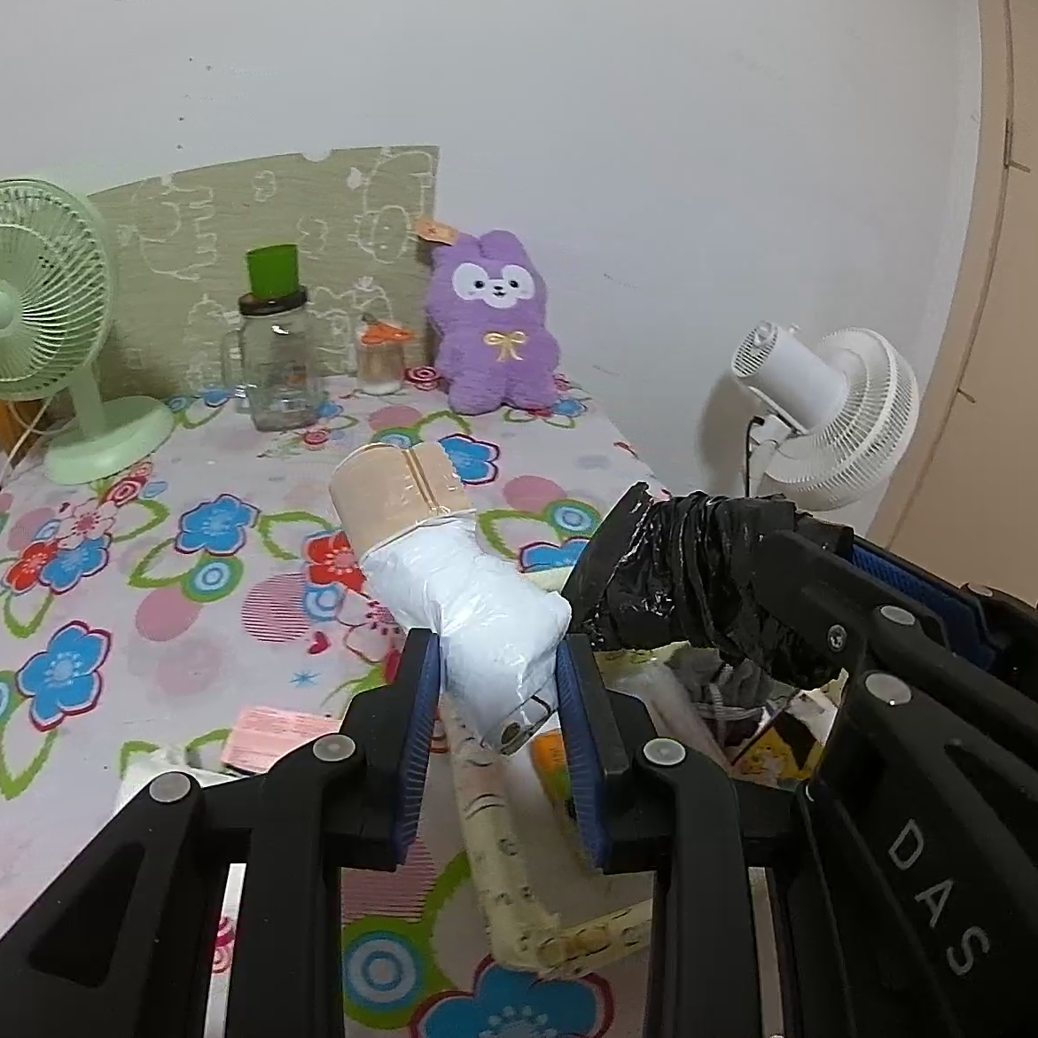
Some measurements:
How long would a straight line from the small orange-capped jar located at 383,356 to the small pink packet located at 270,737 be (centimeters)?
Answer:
43.7
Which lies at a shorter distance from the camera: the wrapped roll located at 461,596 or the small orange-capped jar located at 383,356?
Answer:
wrapped roll
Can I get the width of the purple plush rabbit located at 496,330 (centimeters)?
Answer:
12.1
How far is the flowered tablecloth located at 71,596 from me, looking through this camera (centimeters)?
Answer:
33.3
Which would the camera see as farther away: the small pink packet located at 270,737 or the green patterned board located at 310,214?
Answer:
green patterned board
